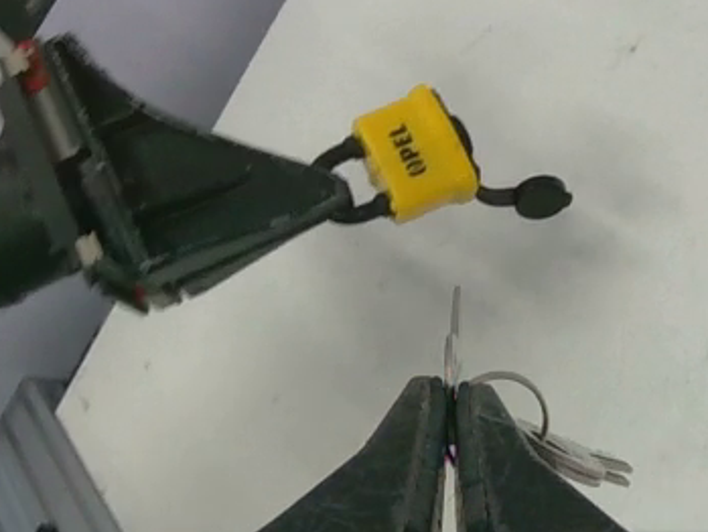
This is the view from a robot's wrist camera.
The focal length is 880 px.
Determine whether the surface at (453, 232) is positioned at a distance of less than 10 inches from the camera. no
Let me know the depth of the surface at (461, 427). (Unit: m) 0.118 metres
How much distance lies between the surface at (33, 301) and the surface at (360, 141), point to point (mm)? 434 millimetres
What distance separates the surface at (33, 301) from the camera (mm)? 702 millimetres
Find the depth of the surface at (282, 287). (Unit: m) 0.556 metres
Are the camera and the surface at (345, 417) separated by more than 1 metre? no
